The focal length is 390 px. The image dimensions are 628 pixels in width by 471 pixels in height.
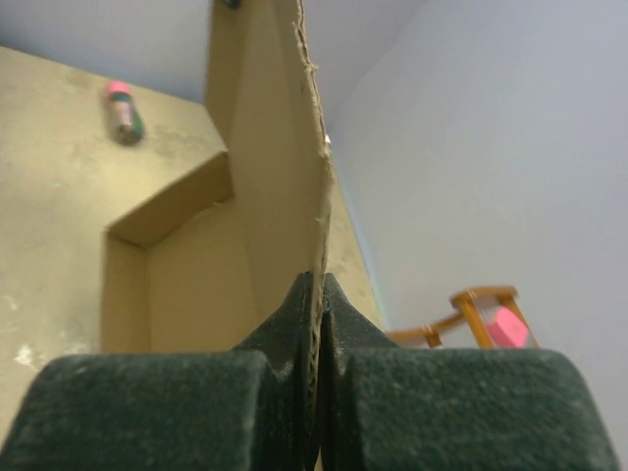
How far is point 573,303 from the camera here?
49.9 cm

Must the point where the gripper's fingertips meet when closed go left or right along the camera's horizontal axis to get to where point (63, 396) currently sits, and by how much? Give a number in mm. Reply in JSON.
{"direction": "left", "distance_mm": 21}

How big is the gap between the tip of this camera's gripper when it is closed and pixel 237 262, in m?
0.259

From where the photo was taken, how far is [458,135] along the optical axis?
0.686m

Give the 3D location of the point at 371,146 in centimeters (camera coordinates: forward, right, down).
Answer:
(88.6, 11.7, -21.6)

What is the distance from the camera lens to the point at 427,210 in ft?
2.377

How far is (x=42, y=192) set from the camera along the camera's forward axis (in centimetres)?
55.6

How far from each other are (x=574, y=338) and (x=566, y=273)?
84 millimetres

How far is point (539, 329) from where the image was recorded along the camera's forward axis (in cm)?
53.0

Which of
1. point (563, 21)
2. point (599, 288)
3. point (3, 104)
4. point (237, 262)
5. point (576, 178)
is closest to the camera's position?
point (237, 262)

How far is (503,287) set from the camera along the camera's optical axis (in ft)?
1.535

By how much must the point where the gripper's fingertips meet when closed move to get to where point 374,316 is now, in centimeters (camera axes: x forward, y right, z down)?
(61.2, 10.7, 13.4)

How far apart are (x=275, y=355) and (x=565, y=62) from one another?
2.152 feet

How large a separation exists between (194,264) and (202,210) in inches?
2.58

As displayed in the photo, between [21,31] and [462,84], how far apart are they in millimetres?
794

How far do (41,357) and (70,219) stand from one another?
203 mm

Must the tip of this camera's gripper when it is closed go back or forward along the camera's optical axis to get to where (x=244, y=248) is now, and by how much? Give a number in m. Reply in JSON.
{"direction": "forward", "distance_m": 0.245}

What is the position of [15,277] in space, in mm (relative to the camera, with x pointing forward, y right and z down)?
(481, -386, 46)

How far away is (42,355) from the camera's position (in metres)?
0.451

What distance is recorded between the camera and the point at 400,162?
0.799m

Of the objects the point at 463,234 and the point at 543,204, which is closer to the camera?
the point at 543,204

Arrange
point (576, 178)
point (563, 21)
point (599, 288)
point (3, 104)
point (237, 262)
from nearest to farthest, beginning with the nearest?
1. point (237, 262)
2. point (599, 288)
3. point (576, 178)
4. point (563, 21)
5. point (3, 104)

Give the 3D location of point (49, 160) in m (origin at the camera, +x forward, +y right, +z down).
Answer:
(0.589, -0.420, -0.124)

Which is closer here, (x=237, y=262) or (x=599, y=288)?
(x=237, y=262)

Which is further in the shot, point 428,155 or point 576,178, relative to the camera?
point 428,155

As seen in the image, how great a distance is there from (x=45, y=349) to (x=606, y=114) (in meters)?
0.764

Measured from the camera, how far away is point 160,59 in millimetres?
768
